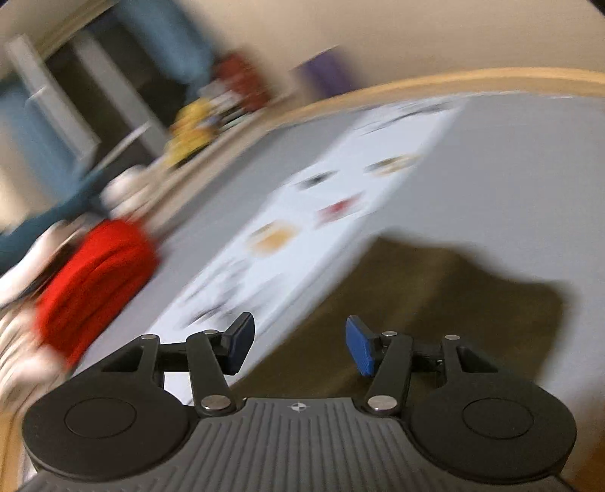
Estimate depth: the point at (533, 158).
265 mm
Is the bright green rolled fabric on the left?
It's on the left, but it's bright red.
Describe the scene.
A black two-fingered gripper reaches over a grey surface with a dark brown cloth lying on it. A white strip with printed pictures runs across the surface, and a bright red textile sits among other fabrics on the left. Behind them are a window with blue curtains and a ledge holding blurry colourful items.
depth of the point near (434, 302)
230 mm
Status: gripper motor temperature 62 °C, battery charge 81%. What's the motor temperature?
62 °C
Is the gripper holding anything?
No, its jaws are empty.
